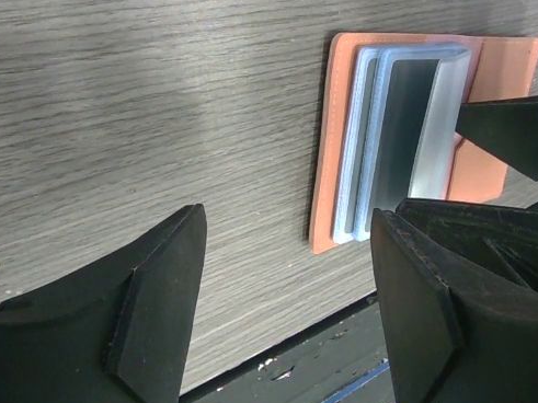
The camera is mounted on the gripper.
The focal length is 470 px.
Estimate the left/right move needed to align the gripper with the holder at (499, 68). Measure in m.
right by 0.118m
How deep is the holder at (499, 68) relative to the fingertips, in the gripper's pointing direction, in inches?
4.9in
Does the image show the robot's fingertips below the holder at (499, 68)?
yes
